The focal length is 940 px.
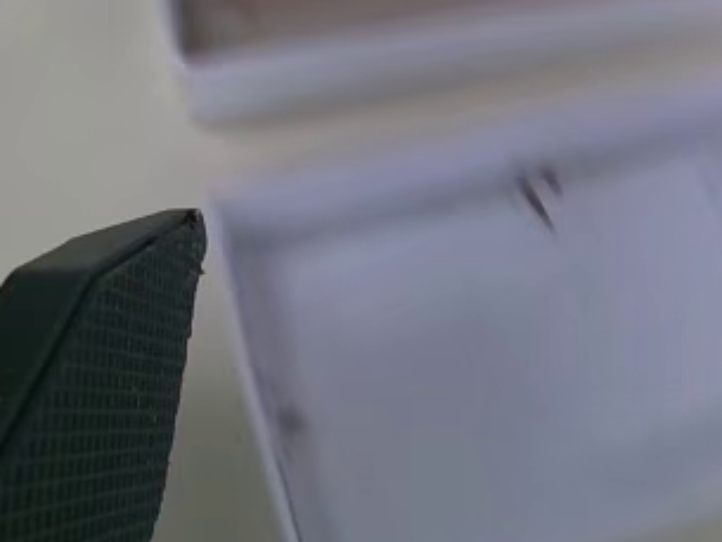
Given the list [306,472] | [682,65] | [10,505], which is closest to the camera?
[10,505]

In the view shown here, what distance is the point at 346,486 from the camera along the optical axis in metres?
0.204

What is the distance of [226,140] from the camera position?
25.2 centimetres

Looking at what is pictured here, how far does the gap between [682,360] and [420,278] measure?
0.215ft

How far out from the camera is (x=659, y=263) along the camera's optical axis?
0.233 metres

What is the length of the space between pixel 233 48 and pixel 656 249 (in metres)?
0.130

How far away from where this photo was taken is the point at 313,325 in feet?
0.738

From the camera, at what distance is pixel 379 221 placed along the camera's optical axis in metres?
0.239

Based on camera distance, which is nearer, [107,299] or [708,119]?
[107,299]

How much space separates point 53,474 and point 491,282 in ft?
0.560

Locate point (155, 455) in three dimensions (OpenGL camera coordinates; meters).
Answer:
(-0.018, -0.016, -0.088)

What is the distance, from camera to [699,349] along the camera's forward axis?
0.721 ft

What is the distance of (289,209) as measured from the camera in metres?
0.241

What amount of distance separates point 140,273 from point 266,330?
0.138 metres

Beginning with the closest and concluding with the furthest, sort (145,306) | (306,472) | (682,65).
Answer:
1. (145,306)
2. (306,472)
3. (682,65)

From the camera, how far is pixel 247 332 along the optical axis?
22.4 centimetres

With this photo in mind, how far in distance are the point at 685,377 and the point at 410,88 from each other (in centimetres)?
10.8

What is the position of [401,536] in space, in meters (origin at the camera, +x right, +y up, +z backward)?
(0.009, -0.054, -0.197)

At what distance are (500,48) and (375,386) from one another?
0.109m

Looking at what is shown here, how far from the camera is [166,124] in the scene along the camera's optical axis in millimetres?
254

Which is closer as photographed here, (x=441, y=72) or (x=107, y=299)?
(x=107, y=299)

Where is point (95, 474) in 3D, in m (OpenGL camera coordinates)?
(-0.020, -0.015, -0.075)

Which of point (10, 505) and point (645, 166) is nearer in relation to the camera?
point (10, 505)
